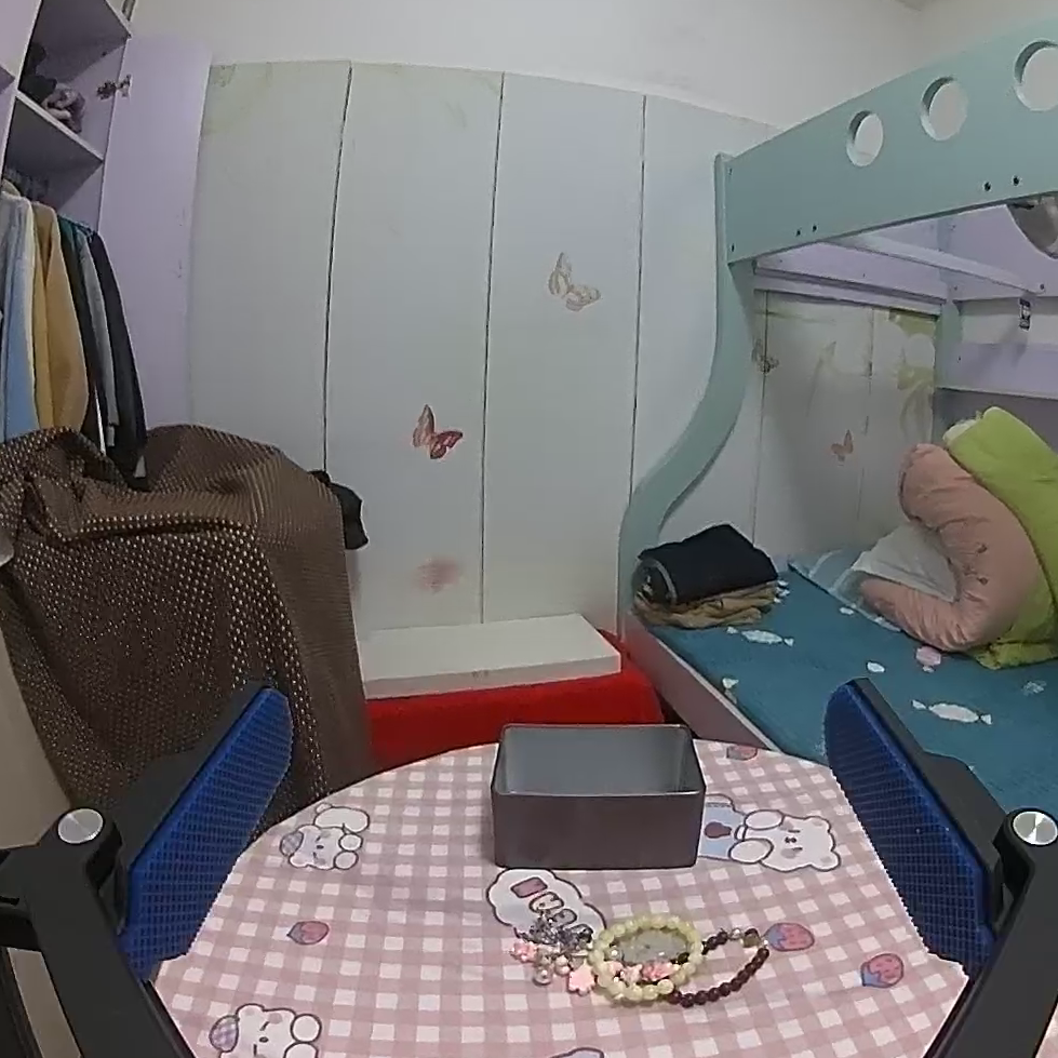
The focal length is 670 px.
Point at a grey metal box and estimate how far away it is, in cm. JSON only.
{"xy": [580, 798], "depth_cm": 40.9}
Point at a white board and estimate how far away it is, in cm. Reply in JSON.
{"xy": [562, 300], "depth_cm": 168.2}
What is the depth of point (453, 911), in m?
0.374
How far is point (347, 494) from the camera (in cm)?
147.3
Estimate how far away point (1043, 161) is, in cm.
72.4
